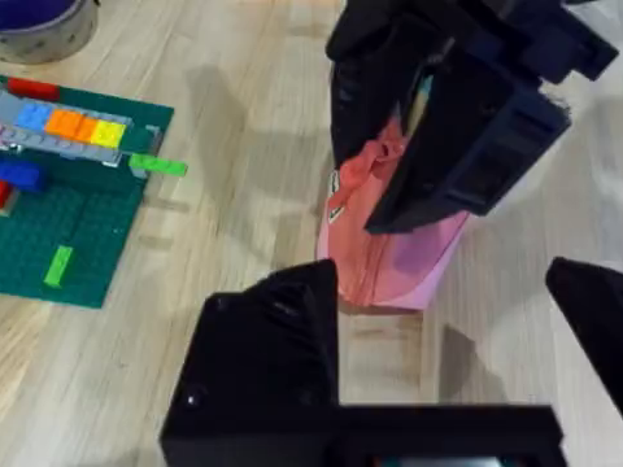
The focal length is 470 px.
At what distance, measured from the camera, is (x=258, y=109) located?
0.375m

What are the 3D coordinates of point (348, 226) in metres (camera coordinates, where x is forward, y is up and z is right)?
(0.270, 0.004, 0.021)

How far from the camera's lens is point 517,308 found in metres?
0.319

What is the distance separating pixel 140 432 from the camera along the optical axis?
26.5cm

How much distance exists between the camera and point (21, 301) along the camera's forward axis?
0.292 metres

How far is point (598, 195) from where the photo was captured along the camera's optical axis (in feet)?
1.211

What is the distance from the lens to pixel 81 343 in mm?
284

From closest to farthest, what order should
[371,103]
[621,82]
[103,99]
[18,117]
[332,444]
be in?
[332,444], [371,103], [18,117], [103,99], [621,82]

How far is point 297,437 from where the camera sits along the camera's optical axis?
4.18 inches

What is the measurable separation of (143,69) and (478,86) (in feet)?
0.975

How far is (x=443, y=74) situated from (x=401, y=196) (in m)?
0.053

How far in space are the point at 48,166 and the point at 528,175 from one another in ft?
1.143

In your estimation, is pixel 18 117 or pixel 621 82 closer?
pixel 18 117

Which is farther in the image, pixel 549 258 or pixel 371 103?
pixel 549 258

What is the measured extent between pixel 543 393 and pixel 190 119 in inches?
12.32

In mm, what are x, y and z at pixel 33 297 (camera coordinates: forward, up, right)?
(291, -38, -166)

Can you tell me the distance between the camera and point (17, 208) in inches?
12.32
